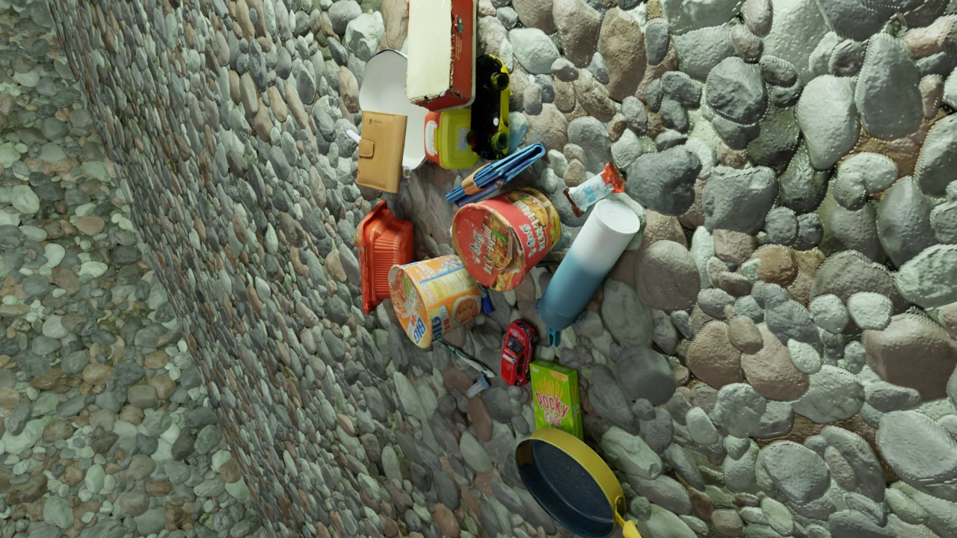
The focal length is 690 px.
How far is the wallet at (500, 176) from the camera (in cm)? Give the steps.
Opposite edges: (458, 207), (536, 142)
True span parallel to the image plane ≈ 14.9 cm
Span in pixels = √((536 - 458)² + (207 - 142)²) = 102 px
Depth = focal length · true span / span in pixels = 690 · 14.9 / 102 = 100.8 cm
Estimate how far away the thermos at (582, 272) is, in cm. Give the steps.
Opposite edges: (626, 204), (543, 323)
True span parallel to the image plane ≈ 20.2 cm
Span in pixels = √((626 - 543)² + (323 - 204)²) = 145 px
Depth = focal length · true span / span in pixels = 690 · 20.2 / 145 = 96.1 cm
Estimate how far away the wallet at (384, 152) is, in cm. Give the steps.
Opposite edges: (384, 112), (376, 189)
True span parallel to the image plane ≈ 13.2 cm
Span in pixels = √((384 - 376)² + (189 - 112)²) = 77 px
Depth = focal length · true span / span in pixels = 690 · 13.2 / 77 = 118.3 cm
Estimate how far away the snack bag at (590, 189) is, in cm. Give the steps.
Opposite edges: (570, 203), (621, 174)
True span parallel to the image plane ≈ 7.9 cm
Span in pixels = √((621 - 570)² + (203 - 174)²) = 59 px
Depth = focal length · true span / span in pixels = 690 · 7.9 / 59 = 92.4 cm
